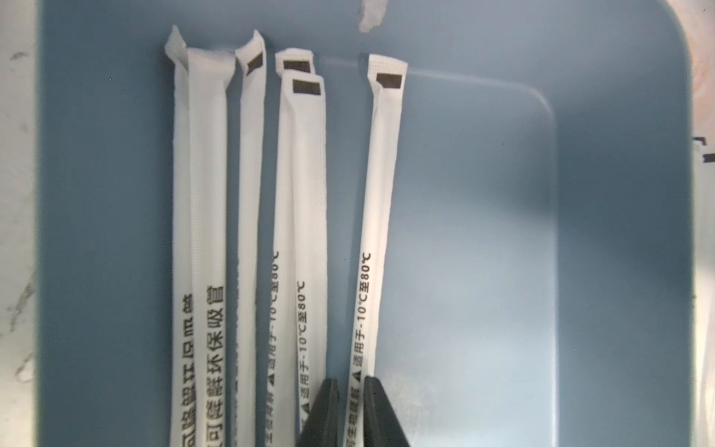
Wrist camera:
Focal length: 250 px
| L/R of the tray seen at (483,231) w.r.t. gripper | right |
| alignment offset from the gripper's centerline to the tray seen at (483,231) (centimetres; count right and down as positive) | [5.9, -4.1] |
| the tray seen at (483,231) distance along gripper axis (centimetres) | 3.8 |
